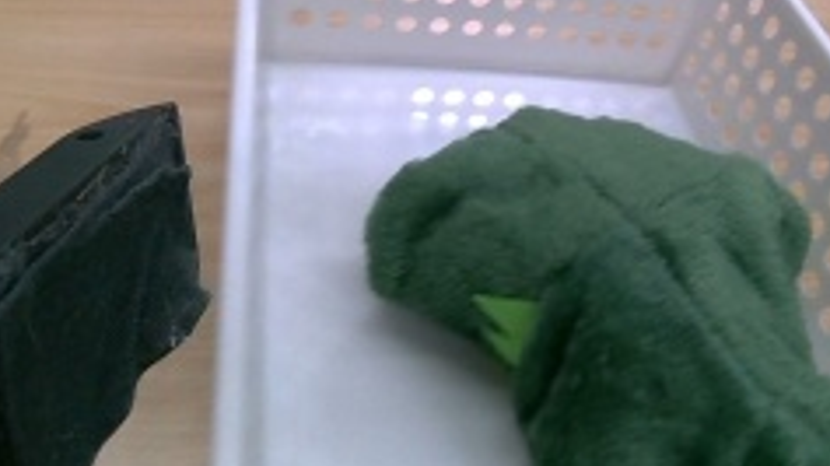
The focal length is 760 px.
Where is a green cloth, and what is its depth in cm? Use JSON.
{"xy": [586, 218], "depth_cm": 21.2}
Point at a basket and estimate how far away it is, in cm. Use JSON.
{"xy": [400, 47], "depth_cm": 33.2}
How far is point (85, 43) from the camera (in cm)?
30.7
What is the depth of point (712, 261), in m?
0.210
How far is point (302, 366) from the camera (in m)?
0.233
